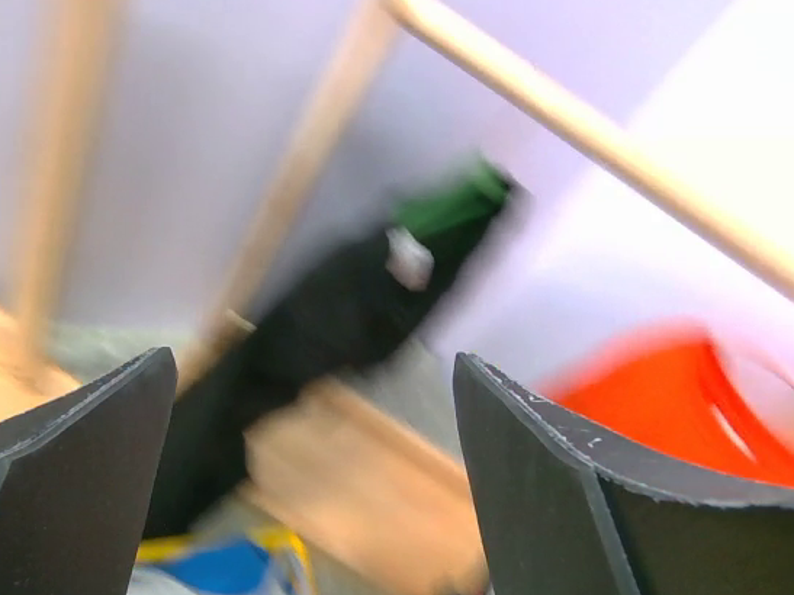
[INFO] the black garment @ (324, 321) forward separation from the fingertips along the gripper's axis: 18.4cm
